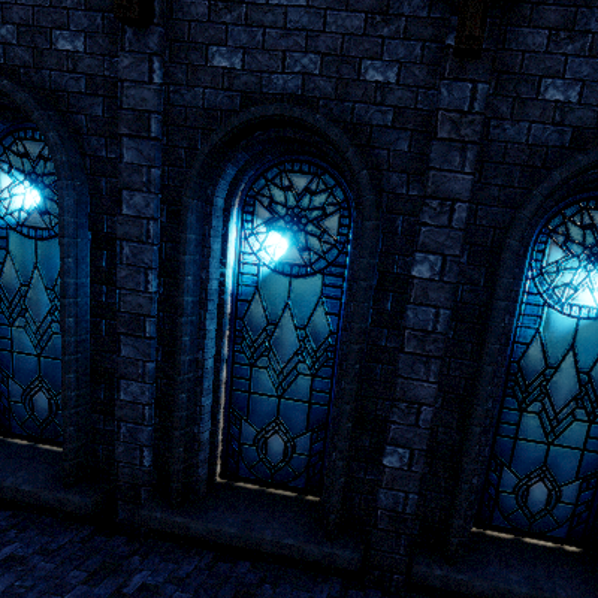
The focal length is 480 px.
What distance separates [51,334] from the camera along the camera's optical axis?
20.3 ft

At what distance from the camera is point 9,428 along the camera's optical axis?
21.3 feet

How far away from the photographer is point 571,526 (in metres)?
4.60

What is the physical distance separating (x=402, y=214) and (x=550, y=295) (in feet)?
5.59

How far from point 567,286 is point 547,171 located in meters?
1.15

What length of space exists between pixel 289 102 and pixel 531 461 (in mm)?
4342

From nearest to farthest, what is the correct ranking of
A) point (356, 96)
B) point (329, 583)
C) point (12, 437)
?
point (356, 96)
point (329, 583)
point (12, 437)

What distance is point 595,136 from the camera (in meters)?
4.02

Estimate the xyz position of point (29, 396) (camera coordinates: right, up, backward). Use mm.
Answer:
(-3270, -1256, -6355)

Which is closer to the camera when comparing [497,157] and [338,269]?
[497,157]

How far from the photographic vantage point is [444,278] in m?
4.39

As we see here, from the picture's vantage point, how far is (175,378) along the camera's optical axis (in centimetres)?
502

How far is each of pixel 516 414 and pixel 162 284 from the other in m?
3.96

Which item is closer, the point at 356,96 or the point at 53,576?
the point at 356,96

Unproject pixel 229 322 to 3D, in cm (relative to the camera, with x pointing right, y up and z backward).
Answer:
(-74, -29, -553)

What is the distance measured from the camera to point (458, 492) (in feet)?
14.1

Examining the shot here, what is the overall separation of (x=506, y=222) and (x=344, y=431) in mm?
2483

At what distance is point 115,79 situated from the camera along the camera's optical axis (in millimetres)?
5223

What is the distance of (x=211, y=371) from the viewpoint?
5296 millimetres

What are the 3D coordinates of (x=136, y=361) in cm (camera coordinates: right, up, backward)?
(-169, -69, -537)

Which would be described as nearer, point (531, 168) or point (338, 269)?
point (531, 168)

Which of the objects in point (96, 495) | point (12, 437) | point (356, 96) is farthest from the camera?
point (12, 437)

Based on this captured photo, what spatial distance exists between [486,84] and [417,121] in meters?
0.64
